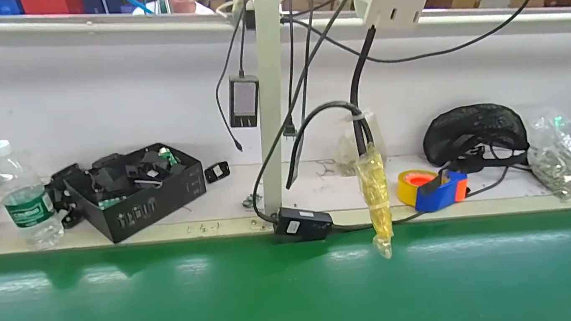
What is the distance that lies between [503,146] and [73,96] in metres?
1.22

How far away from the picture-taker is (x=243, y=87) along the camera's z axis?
0.53 meters

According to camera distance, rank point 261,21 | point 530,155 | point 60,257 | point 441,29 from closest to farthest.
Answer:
point 261,21 < point 60,257 < point 530,155 < point 441,29

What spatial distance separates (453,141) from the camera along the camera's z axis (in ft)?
3.11

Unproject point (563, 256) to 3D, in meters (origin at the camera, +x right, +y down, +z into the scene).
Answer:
(0.837, 0.289, 0.970)

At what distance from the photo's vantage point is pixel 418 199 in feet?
2.39

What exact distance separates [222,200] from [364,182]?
59.8cm

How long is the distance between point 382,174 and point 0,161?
2.199 feet

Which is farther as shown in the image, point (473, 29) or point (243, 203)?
point (473, 29)

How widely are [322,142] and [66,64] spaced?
734 millimetres

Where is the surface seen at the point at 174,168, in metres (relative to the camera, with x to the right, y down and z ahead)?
(-0.274, 0.019, 0.798)

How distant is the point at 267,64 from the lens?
0.53 meters

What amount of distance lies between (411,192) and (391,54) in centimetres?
32.2

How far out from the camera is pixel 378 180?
0.22 m

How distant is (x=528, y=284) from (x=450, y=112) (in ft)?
2.06

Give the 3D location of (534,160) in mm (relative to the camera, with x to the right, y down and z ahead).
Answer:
(681, -1, 882)

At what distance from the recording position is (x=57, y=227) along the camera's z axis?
675 millimetres

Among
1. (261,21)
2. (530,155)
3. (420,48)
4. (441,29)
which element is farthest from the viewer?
(441,29)

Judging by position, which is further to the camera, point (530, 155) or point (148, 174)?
point (530, 155)

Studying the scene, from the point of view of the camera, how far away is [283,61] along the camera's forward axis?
1.737 ft

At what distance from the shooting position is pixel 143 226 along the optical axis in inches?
27.36

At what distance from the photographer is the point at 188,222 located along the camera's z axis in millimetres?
721

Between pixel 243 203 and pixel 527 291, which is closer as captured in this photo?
pixel 243 203
